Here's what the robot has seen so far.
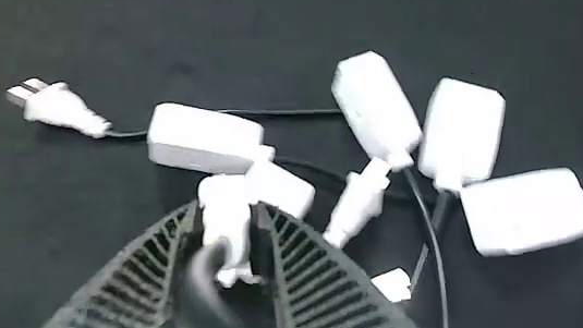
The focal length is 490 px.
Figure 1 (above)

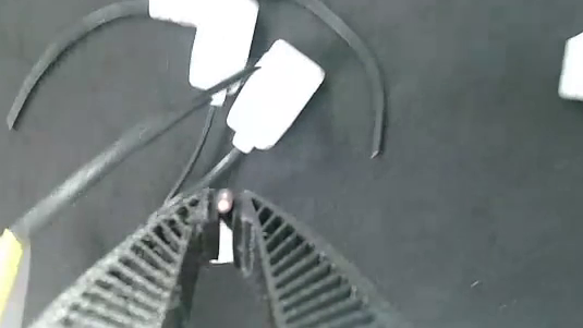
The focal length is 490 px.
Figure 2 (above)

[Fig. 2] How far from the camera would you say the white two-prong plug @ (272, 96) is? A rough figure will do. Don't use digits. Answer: two hundred fifty-four millimetres
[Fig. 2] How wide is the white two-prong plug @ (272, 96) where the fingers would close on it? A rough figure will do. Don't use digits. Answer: thirty-three millimetres
